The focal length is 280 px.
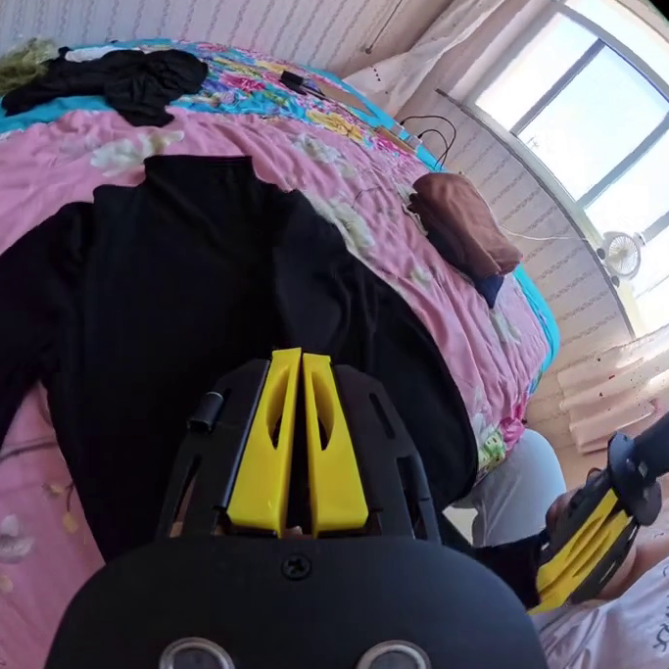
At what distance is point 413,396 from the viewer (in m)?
0.341

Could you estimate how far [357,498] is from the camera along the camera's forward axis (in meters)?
0.063

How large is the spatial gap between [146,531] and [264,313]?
0.774ft

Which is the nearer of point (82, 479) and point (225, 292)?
point (82, 479)

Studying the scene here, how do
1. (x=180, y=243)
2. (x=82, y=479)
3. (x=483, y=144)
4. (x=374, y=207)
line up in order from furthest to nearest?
(x=483, y=144) > (x=374, y=207) > (x=180, y=243) > (x=82, y=479)

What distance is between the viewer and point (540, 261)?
137.6 centimetres

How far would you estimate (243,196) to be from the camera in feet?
1.207

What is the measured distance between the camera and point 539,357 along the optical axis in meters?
0.701

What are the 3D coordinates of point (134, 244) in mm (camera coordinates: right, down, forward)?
(-215, -103, 243)

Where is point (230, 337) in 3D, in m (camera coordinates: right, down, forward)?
(-0.102, 0.002, 0.259)

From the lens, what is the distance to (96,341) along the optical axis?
7.08 inches

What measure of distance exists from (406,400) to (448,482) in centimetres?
13.6

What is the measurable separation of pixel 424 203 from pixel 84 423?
752mm

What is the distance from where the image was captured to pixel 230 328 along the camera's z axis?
10.38 inches

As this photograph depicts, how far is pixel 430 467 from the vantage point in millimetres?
313

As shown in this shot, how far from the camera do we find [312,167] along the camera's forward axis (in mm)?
504

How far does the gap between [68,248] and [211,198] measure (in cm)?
20.4

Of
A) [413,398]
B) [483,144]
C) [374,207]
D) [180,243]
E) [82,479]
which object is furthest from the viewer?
[483,144]

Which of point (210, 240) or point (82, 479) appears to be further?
point (210, 240)

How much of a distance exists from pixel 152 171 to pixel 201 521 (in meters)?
0.427

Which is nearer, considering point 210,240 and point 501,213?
point 210,240

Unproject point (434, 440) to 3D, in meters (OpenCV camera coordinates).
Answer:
(0.131, 0.134, 0.329)

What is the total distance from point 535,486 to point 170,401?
564 mm
